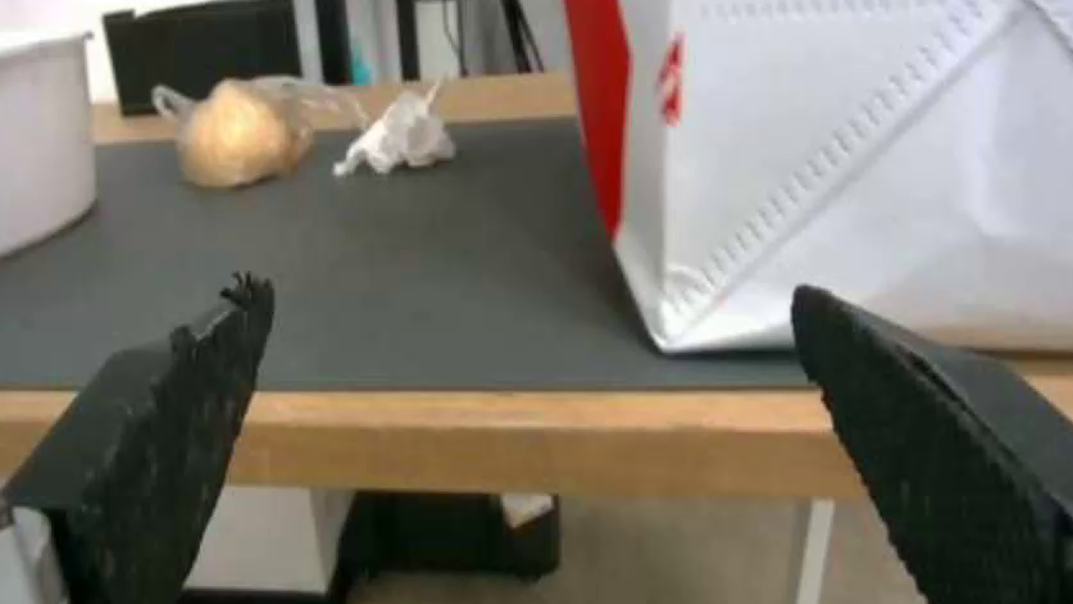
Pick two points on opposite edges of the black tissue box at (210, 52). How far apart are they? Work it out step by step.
True size ≈ 22.2 cm
Opposite edges: (113, 65), (296, 42)
Size in pixels = √((296 − 113)² + (65 − 42)²) = 184 px
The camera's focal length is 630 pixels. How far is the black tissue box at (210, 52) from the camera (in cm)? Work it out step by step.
Distance = focal length × true size ÷ size in pixels = 630 × 22.2 ÷ 184 = 76.0 cm
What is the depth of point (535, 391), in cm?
23.2
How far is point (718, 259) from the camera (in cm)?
23.2
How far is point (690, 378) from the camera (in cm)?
22.9
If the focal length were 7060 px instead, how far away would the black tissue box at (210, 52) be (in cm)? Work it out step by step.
Distance = focal length × true size ÷ size in pixels = 7060 × 22.2 ÷ 184 = 851.8 cm
